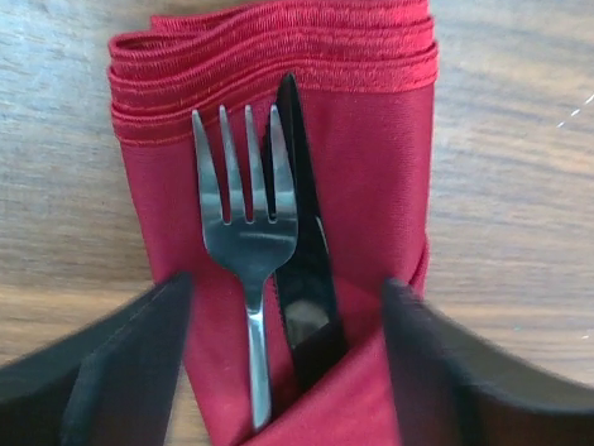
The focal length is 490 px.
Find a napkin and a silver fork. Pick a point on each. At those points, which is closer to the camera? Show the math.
Napkin: at (358, 46), depth ~ 11.3 cm
Silver fork: at (250, 247), depth ~ 13.6 cm
Comparison: 11.3 < 13.6
Closer: napkin
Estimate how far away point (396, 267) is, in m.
0.14
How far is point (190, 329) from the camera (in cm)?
15.1
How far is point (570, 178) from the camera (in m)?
0.16
